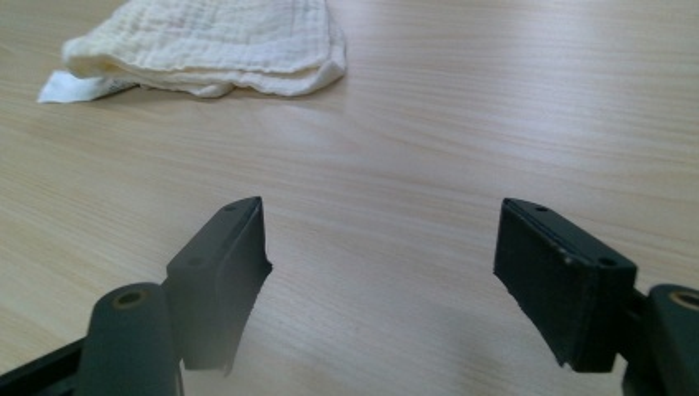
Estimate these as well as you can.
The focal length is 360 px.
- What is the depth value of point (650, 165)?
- 16.1 cm.
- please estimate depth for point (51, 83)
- 25.6 cm.
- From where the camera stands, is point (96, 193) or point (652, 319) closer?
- Point (652, 319).
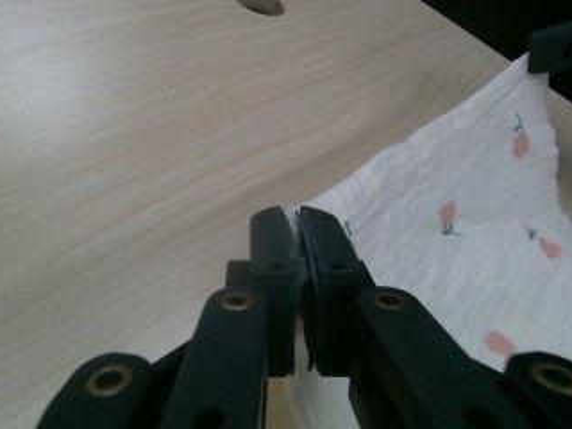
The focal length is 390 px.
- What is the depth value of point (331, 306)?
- 7.8 cm.
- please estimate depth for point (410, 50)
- 39.5 cm.
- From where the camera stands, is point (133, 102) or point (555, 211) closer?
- Point (133, 102).
